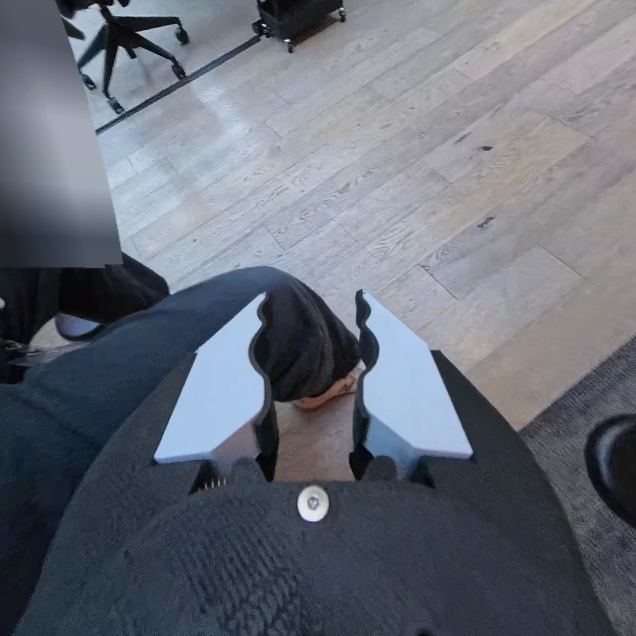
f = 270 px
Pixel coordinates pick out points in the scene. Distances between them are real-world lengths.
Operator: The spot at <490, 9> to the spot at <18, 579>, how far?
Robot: Roughly 214.8 cm
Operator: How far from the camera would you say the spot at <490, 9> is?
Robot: Roughly 125.2 cm
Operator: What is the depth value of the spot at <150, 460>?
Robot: Roughly 6.1 cm
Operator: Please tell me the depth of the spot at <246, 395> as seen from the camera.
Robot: Roughly 7.7 cm
